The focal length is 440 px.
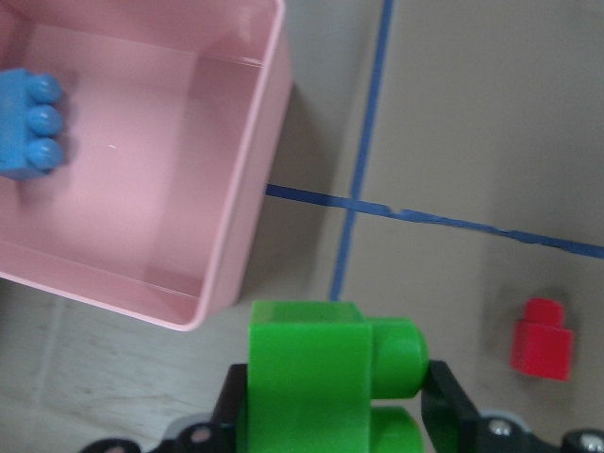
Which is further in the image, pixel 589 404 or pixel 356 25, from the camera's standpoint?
pixel 356 25

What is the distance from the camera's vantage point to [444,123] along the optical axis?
0.378 metres

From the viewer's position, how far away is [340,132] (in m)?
0.392

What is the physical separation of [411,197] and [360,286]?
8.7 centimetres

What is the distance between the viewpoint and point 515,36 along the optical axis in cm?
37.5

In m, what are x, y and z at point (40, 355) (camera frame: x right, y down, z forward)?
(-0.256, 0.125, 0.424)

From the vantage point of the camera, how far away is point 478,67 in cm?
37.8

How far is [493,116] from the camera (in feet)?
1.217

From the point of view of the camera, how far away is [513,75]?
14.64 inches

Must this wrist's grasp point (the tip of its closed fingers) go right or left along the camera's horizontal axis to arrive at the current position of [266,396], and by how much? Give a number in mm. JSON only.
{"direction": "left", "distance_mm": 22}

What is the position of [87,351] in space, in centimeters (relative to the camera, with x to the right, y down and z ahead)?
(-20.5, 11.8, 41.5)

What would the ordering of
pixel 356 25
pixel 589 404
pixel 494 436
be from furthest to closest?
pixel 356 25
pixel 589 404
pixel 494 436

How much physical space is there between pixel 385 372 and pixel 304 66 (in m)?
0.335

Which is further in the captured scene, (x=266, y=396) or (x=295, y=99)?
(x=295, y=99)

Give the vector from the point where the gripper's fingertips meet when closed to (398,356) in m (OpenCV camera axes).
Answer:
(0.017, -0.018, -0.027)

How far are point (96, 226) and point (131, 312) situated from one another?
0.566 ft

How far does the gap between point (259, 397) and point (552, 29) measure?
398 millimetres

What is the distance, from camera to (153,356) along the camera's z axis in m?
0.402

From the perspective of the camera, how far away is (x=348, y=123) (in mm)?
392

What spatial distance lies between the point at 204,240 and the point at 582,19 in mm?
378

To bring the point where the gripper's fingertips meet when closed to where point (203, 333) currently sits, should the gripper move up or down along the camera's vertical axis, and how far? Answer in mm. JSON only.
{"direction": "down", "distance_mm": 39}

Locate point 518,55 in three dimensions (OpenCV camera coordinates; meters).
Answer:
(0.183, -0.146, 0.373)

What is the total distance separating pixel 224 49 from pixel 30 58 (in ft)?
0.663

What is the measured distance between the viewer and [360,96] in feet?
1.291

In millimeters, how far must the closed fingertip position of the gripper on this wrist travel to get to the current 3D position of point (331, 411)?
43

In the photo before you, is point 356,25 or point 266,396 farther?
point 356,25

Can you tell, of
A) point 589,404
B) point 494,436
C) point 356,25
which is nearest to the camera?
point 494,436
